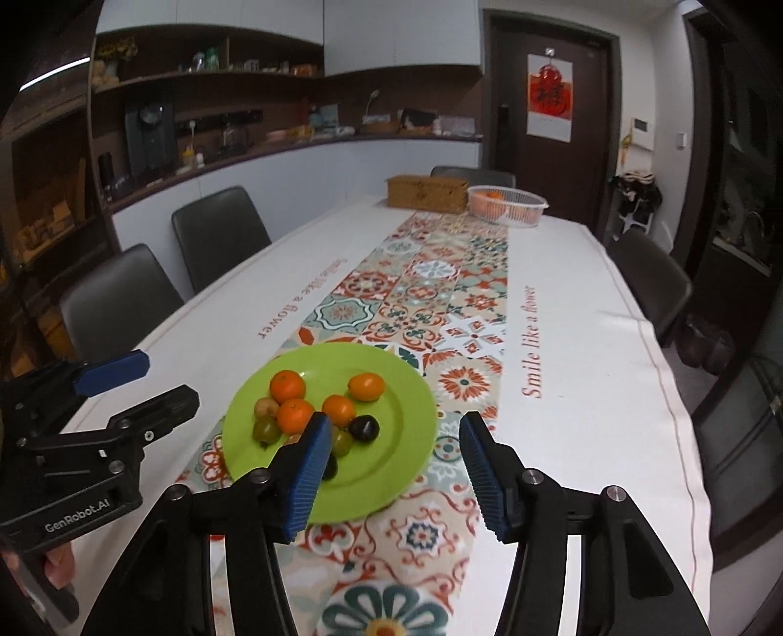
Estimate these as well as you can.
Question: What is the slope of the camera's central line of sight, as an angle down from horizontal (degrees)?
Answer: 35

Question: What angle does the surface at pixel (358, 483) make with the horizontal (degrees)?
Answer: 23

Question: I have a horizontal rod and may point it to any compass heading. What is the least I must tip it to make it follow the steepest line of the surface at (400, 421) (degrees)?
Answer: 26

